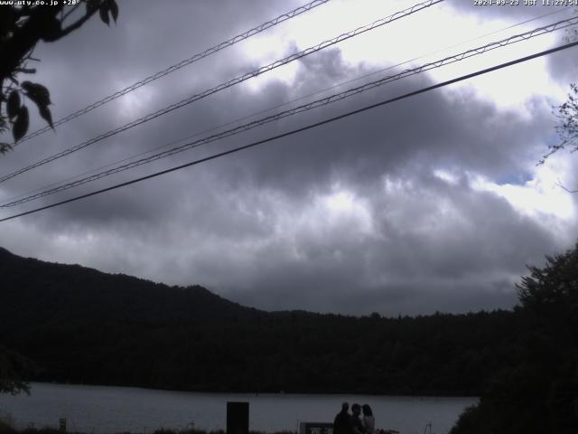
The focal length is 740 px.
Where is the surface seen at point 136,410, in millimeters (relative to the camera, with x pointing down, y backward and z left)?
(15116, -57719, 11930)

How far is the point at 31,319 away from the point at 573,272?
4319cm

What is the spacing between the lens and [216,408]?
209ft

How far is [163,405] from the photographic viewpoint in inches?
2509

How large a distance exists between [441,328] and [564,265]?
187ft

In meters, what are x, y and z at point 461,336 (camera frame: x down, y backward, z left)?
(10.94, -67.31, -15.73)

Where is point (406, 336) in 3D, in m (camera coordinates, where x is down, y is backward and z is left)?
(12.39, -76.25, -12.21)

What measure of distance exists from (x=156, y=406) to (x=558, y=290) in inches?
1954

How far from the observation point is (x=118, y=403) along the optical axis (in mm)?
63219

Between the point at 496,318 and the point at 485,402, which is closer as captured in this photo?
the point at 485,402

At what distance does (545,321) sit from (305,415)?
40319 millimetres

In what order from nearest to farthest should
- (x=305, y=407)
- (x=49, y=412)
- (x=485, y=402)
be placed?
1. (x=485, y=402)
2. (x=49, y=412)
3. (x=305, y=407)

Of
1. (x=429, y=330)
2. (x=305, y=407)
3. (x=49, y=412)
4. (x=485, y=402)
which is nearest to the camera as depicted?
(x=485, y=402)

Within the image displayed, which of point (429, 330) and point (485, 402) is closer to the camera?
point (485, 402)

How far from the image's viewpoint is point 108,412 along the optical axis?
5300cm

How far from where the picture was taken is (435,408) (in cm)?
6500

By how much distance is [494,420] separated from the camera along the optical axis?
1880 centimetres

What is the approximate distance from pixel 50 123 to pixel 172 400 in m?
72.2

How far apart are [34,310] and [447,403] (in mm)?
37374

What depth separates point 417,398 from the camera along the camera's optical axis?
72375 mm

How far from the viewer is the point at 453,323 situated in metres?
73.5

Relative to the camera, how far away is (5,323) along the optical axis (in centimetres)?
5091
